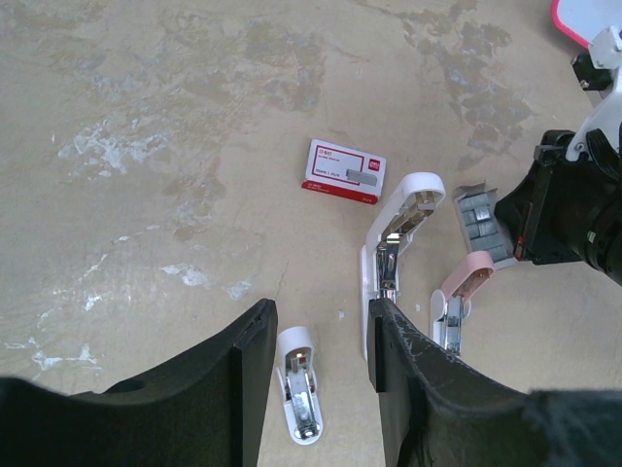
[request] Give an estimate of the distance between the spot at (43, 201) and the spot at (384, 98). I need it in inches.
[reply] 11.6in.
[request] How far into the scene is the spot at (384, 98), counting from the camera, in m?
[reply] 0.394m.
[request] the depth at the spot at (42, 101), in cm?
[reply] 33.9cm.
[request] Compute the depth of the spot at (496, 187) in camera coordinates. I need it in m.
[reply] 0.402m.
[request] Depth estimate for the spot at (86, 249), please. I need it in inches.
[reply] 12.9in.
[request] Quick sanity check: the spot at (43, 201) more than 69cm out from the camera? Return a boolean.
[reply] False
